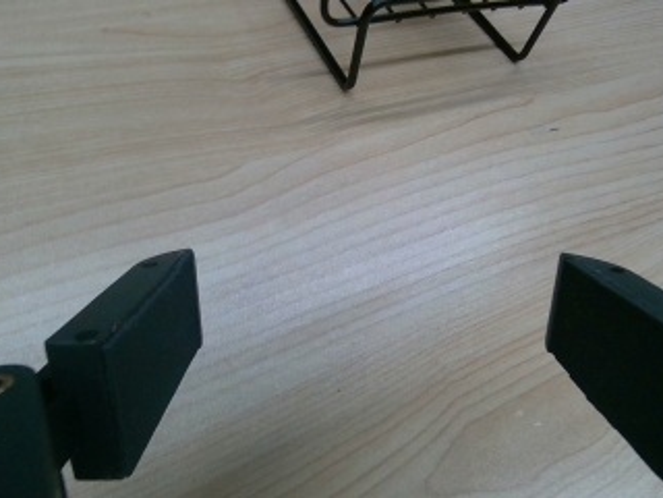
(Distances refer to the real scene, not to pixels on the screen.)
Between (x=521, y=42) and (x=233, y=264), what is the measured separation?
217 millimetres

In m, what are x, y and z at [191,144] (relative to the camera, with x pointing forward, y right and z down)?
(0.179, -0.056, -0.042)

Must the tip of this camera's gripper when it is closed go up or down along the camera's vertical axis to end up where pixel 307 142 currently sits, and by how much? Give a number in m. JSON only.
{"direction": "up", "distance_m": 0.053}

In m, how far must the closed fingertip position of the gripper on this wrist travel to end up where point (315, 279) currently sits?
0.047

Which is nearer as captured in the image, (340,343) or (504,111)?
(340,343)

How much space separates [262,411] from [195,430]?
19 millimetres

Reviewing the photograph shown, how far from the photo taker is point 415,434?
0.136 meters

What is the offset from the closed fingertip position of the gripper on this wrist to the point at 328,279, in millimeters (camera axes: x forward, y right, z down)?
(45, -10, 3)

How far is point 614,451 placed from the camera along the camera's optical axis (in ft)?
0.473

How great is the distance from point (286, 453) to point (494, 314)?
0.087 metres

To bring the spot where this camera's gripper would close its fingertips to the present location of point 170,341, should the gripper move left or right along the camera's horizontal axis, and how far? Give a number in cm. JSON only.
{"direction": "left", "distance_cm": 3.9}

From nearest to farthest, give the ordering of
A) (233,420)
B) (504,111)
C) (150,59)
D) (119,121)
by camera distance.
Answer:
(233,420) < (119,121) < (150,59) < (504,111)

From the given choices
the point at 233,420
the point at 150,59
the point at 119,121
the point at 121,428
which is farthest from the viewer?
the point at 150,59

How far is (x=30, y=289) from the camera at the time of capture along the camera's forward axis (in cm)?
13.9

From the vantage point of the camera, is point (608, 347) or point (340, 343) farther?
point (340, 343)

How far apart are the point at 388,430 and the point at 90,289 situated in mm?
103

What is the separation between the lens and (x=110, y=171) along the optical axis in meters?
0.166

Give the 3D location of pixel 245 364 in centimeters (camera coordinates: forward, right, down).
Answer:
(13.9, -2.7, 3.6)

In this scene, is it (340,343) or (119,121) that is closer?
(340,343)

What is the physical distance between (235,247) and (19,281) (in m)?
0.067

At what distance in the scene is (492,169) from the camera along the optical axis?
0.202 metres

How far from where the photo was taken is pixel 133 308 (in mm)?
73

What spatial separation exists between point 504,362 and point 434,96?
13.2 cm

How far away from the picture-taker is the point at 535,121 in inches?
8.83

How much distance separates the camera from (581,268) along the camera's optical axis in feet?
0.288

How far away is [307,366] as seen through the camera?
142mm

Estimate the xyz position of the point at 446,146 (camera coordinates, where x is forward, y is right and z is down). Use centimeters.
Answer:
(20.4, 5.2, -4.6)
